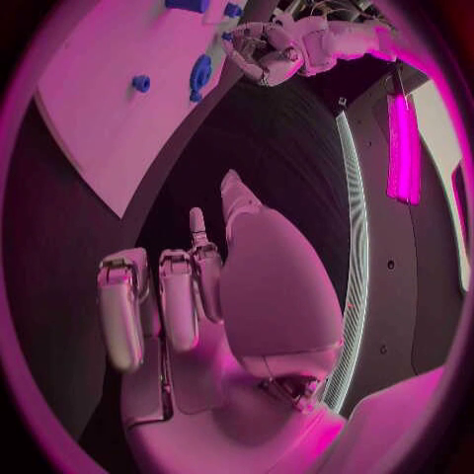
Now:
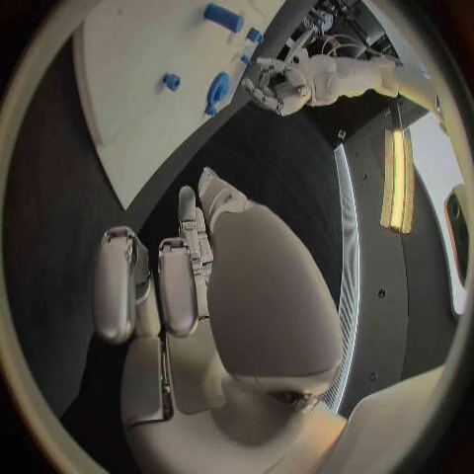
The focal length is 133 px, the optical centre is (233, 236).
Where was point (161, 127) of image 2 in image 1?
[142, 130]
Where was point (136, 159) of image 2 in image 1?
[122, 168]
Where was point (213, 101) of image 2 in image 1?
[197, 87]
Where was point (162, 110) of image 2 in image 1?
[139, 113]
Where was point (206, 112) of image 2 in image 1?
[191, 99]
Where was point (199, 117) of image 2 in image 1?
[184, 106]
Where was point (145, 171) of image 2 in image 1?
[134, 176]
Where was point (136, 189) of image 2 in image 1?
[128, 195]
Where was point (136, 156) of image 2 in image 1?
[121, 165]
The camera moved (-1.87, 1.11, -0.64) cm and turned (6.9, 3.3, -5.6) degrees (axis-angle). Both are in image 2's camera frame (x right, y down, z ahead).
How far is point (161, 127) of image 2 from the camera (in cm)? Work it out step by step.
Match in image 1: (142, 130)
Lens distortion: too large to triangulate
Estimated depth ≈ 14.7 cm
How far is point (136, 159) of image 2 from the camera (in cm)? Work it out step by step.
Match in image 1: (122, 168)
Lens distortion: too large to triangulate
Estimated depth ≈ 13.6 cm
